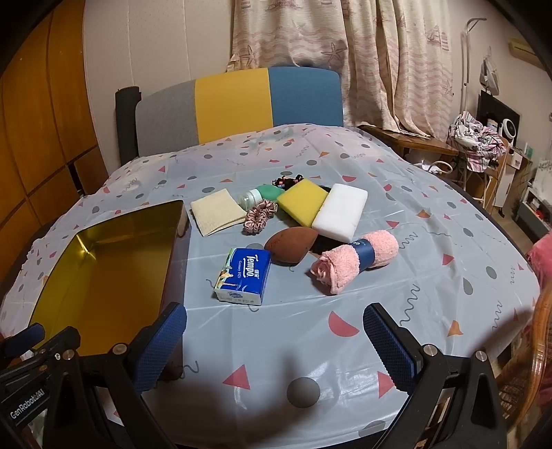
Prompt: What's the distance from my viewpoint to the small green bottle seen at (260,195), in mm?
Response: Depth: 388 mm.

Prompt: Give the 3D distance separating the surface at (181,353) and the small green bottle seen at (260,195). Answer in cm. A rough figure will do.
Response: It comes to 30 cm.

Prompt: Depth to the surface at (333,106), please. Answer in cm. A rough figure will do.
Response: Somewhere near 91 cm.

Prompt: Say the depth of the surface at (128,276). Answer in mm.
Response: Looks like 274 mm.

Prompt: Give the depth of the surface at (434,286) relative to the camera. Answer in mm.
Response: Around 232 mm.

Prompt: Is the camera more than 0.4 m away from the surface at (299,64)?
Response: yes

